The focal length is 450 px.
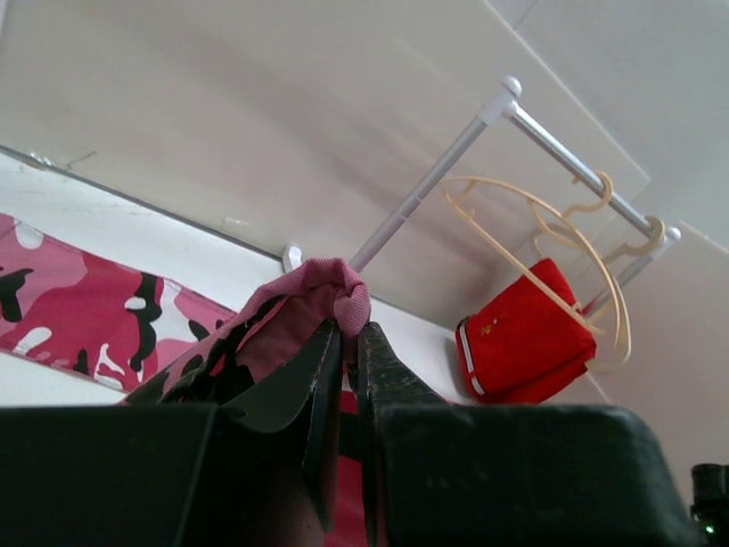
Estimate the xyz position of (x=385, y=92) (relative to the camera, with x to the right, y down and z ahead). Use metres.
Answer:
(0.029, -0.309, 0.734)

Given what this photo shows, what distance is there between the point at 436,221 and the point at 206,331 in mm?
524

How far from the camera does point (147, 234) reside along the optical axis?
2.248ft

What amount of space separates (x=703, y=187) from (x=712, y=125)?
6.99 inches

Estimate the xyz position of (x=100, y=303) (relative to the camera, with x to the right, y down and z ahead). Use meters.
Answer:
(-0.326, 0.029, 0.540)

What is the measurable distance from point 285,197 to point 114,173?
27.2 centimetres

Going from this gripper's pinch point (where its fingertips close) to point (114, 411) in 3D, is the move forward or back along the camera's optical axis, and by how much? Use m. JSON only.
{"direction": "back", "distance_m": 0.116}

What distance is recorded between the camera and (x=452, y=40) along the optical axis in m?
0.712

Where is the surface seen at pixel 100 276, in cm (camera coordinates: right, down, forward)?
(-34.3, -0.5, 56.8)

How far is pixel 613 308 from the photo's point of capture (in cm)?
83.9

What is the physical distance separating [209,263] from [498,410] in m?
0.743

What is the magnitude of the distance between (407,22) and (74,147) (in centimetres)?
53.4

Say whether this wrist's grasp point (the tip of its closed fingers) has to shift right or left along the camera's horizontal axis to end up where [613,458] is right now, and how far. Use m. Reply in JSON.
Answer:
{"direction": "right", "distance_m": 0.023}

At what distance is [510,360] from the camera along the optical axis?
838 millimetres

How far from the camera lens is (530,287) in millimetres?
919

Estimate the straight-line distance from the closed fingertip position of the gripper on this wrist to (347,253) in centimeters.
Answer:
77.5

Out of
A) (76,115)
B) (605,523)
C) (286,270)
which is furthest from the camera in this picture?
(286,270)

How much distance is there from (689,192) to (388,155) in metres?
0.828

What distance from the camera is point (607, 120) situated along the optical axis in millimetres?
911

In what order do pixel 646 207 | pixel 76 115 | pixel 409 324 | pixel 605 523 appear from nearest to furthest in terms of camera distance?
pixel 605 523 < pixel 76 115 < pixel 409 324 < pixel 646 207

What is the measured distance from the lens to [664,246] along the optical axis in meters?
0.788

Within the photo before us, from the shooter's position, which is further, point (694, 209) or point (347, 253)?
point (694, 209)

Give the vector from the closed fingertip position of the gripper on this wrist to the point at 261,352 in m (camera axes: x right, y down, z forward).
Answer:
(-0.028, 0.007, -0.007)

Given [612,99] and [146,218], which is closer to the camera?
[146,218]

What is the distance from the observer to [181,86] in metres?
0.644

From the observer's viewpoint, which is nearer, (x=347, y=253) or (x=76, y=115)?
(x=76, y=115)

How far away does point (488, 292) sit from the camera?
1.116m
